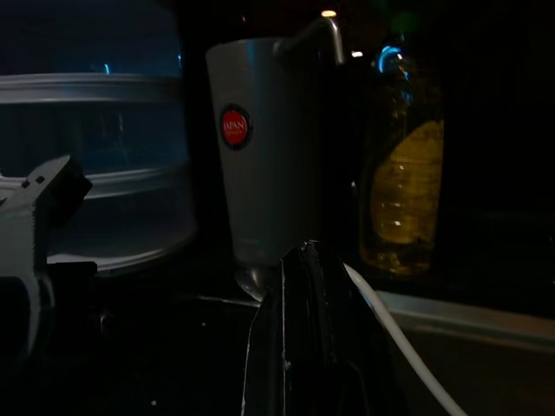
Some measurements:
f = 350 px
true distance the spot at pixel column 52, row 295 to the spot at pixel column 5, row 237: 43mm
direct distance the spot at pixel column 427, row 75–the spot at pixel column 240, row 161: 200mm
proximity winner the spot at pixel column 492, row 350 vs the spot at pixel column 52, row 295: the spot at pixel column 52, row 295
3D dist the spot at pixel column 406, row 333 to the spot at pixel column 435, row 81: 243mm
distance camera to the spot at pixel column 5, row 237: 198mm
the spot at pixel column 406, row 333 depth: 335mm
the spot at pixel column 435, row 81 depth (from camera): 336mm
